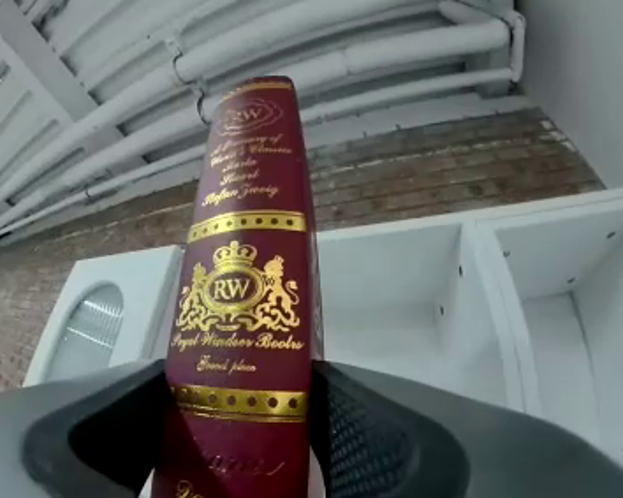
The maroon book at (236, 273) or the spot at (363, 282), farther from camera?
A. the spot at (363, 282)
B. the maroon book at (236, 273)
A
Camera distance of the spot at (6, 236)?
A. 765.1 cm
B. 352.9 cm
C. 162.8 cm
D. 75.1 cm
C
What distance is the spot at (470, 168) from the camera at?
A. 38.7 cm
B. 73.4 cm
B
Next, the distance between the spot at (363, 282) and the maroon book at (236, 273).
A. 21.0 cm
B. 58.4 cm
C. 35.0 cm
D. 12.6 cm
C
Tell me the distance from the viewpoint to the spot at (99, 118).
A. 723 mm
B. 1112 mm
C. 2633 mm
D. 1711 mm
A
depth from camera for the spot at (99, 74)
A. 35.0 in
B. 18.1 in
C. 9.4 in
A
